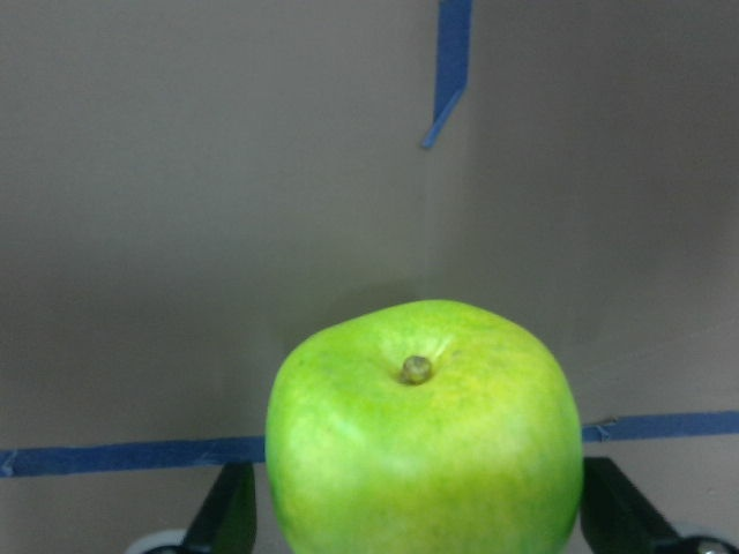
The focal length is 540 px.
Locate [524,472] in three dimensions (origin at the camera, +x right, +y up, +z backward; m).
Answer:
(0.034, -0.043, -0.119)

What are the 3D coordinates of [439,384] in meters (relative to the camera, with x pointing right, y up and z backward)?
(0.016, -0.025, -0.128)

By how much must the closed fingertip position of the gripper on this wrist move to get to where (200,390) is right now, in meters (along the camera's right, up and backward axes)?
(-0.065, 0.023, -0.004)

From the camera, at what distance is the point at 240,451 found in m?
0.17

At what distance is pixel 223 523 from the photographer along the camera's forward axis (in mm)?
118

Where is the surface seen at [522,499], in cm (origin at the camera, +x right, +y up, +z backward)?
(3.3, -4.8, -11.7)

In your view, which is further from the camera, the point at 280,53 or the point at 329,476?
the point at 280,53

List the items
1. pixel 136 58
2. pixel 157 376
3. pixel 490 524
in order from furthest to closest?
pixel 157 376 → pixel 136 58 → pixel 490 524

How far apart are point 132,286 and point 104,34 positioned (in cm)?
6.8

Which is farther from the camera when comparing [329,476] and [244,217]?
[244,217]

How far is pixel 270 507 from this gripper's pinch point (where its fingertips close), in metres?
0.05

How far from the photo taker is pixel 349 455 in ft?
0.39

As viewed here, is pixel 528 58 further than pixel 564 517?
Yes

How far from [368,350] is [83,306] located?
84mm

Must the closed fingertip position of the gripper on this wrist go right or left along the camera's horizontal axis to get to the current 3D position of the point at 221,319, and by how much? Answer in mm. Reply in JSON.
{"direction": "left", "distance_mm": 58}

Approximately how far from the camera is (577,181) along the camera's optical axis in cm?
16.5

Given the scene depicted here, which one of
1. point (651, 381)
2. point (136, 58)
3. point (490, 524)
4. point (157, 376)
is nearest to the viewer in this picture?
point (490, 524)

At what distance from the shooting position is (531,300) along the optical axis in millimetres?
172

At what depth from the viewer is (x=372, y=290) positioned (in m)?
0.16

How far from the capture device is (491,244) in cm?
16.6

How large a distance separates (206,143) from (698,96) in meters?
0.15

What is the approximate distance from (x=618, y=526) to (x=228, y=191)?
13.0cm

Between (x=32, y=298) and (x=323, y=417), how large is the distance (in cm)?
9.3

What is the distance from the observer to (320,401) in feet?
0.42

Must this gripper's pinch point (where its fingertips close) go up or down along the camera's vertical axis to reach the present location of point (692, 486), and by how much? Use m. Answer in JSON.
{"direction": "down", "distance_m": 0.019}

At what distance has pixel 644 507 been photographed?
117 millimetres

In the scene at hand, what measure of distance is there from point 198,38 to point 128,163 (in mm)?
38
